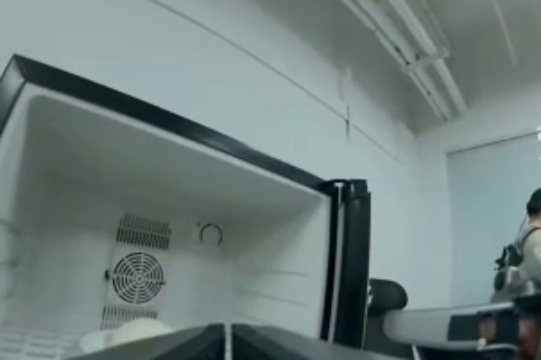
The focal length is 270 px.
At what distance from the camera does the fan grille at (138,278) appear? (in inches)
The camera is 15.4 inches from the fan grille at (138,278).

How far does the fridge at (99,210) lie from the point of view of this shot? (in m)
Close to 0.388 meters.

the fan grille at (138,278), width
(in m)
Best guess: 0.080 meters.

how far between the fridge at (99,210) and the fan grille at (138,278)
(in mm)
That's roughly 121 millimeters.

